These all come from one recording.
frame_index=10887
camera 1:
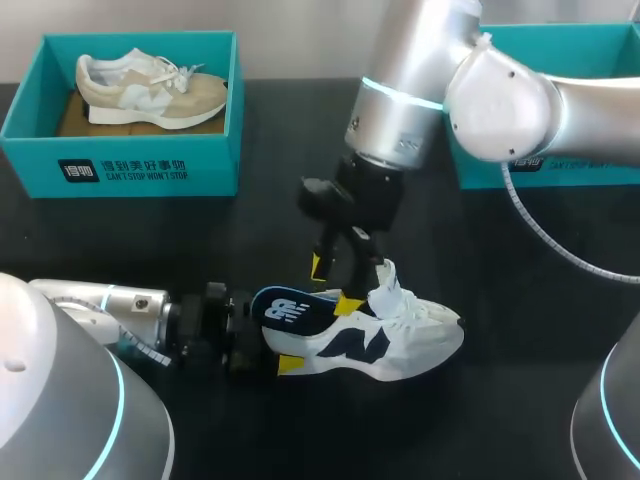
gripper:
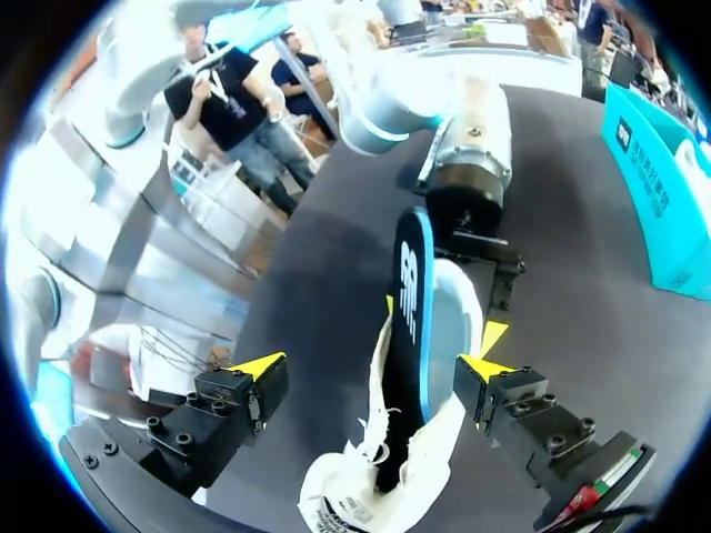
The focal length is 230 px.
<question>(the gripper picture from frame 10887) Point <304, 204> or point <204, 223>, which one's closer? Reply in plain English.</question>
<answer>It's point <304, 204>.</answer>
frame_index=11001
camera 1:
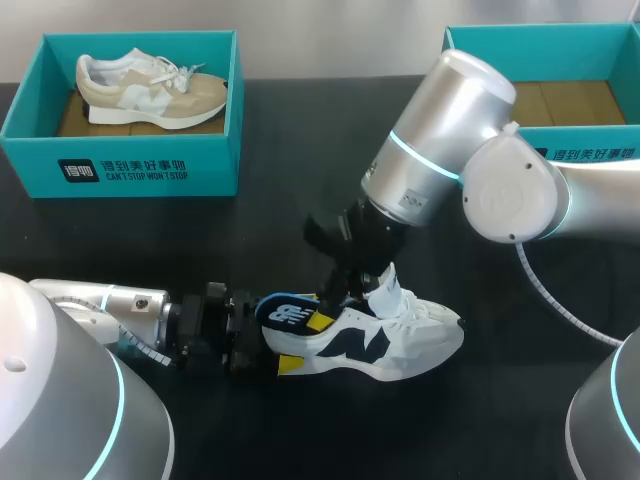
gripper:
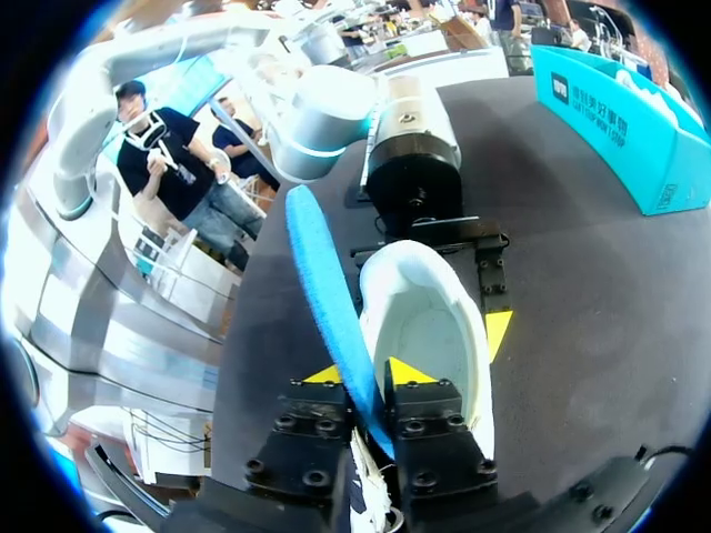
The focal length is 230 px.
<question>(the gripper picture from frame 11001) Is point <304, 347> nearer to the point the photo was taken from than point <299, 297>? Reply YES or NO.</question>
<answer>YES</answer>
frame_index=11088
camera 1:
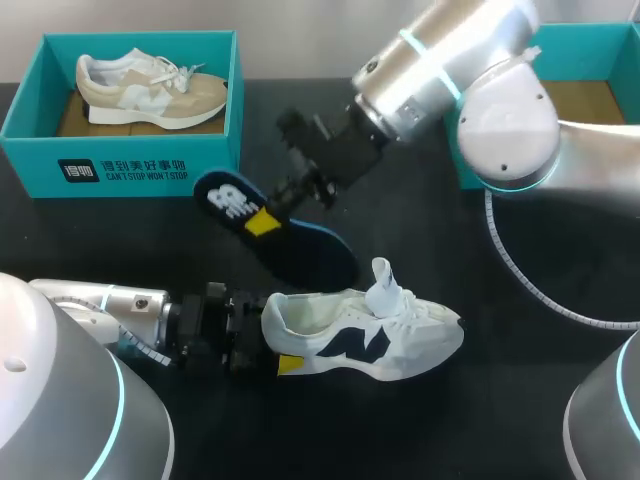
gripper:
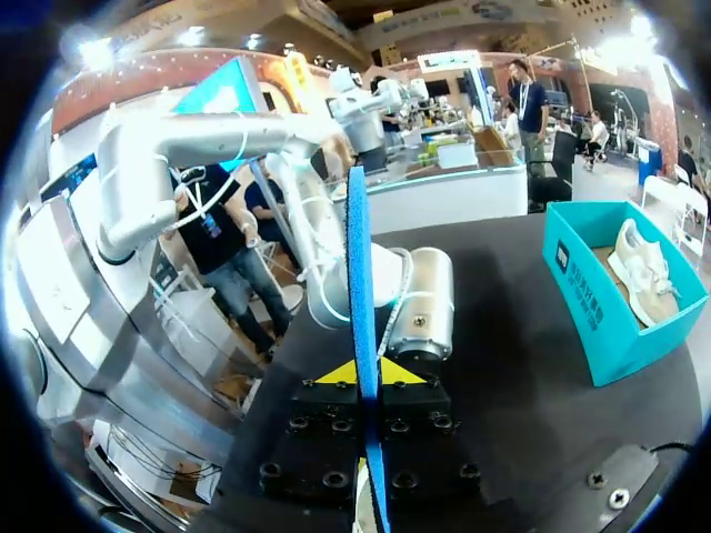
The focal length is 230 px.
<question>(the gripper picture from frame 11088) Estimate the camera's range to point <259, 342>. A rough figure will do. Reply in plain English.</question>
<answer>Looks like 141 cm.</answer>
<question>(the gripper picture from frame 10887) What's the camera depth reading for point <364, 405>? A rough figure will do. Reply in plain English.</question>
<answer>Estimated at 24 cm.</answer>
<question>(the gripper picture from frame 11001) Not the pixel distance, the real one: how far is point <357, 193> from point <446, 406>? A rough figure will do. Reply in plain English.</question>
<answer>Best guess: 34 cm.</answer>
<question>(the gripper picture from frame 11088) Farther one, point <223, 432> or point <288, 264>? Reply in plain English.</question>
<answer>Point <288, 264> sits farther back.</answer>
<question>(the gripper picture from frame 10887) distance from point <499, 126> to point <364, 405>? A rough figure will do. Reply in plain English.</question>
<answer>37 cm or so.</answer>
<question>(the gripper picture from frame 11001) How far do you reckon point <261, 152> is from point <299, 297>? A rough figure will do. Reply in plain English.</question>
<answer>Looks like 134 cm.</answer>
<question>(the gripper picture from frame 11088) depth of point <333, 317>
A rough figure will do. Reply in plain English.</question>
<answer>Around 38 cm.</answer>
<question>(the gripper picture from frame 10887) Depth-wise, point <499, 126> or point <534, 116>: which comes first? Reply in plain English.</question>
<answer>Point <499, 126>, by the look of it.</answer>
